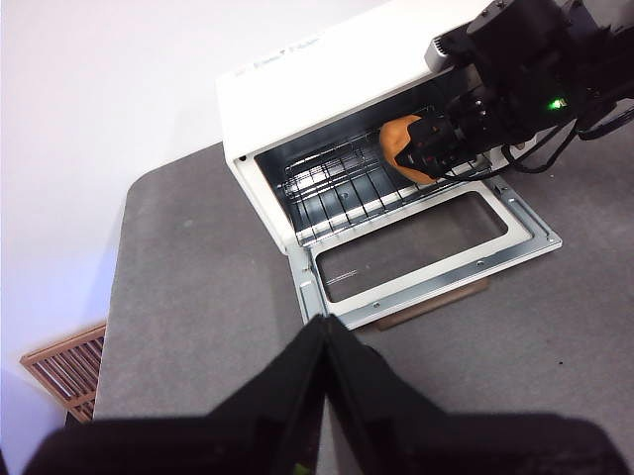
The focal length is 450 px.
Question: Estimate the true distance between the potato at [398, 146] and the point at [515, 330]. Answer in inches. Return JSON.
Answer: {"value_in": 9.4}

Question: What's the depth to the open oven at [297, 69], in inches? Return JSON.
Answer: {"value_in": 22.5}

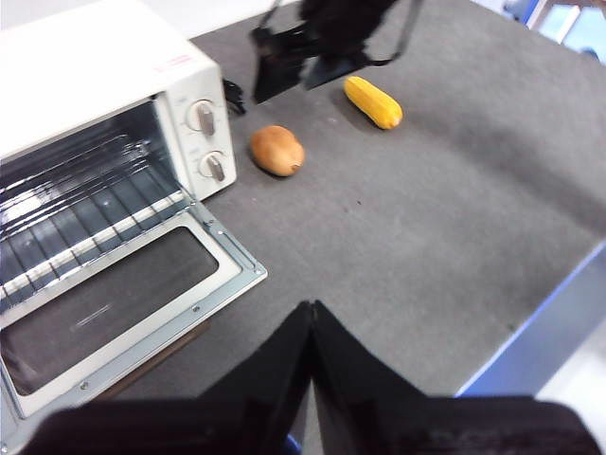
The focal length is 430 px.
Question: Estimate the true distance between the potato at [276, 151] and the point at [420, 169]. Answer in inches. Return JSON.
Answer: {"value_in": 8.8}

Question: What's the depth to the potato at [276, 151], in inches? Return JSON.
Answer: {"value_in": 23.4}

